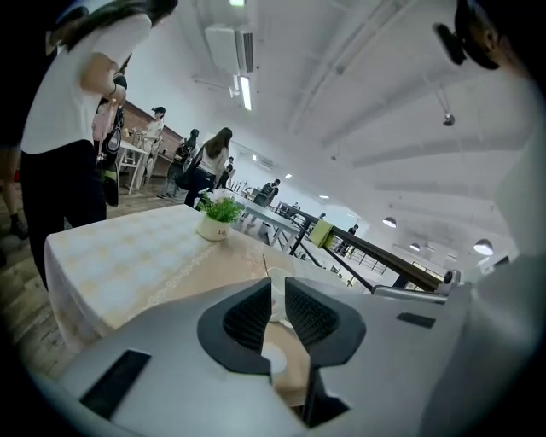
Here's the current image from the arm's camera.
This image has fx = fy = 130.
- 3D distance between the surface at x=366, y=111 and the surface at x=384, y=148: 1.22 meters
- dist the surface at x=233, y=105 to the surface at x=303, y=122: 2.28 meters
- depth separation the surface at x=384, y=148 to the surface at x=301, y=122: 0.73 meters
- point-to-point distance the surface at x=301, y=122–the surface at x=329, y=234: 3.62 meters
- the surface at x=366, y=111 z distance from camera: 1.91 meters
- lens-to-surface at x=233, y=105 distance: 3.22 meters
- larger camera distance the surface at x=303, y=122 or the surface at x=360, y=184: the surface at x=360, y=184
